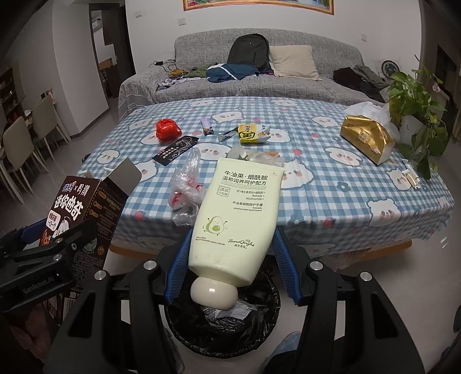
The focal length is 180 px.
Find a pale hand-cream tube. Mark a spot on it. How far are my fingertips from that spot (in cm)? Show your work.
Where the fingertips would meet: pixel (236, 236), depth: about 12.9 cm
Pale hand-cream tube: pixel (236, 212), depth: about 12.2 cm
Forward = object depth - fingertip depth = 12.2 - 12.9 = -0.7 cm
Right of the fingertips: about 0.0 cm
Down from the fingertips: about -1.9 cm
Distance = sqrt(forward^2 + right^2 + down^2) = sqrt((-0.7)^2 + 0.0^2 + (-1.9)^2) = 2.0 cm
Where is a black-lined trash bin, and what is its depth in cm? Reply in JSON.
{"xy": [224, 325], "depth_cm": 48.9}
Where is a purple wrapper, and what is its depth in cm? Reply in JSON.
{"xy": [206, 128], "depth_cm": 48.3}
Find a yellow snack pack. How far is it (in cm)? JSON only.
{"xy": [252, 132], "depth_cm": 44.2}
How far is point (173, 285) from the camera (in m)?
0.069
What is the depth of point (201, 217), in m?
0.119
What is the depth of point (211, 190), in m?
0.139
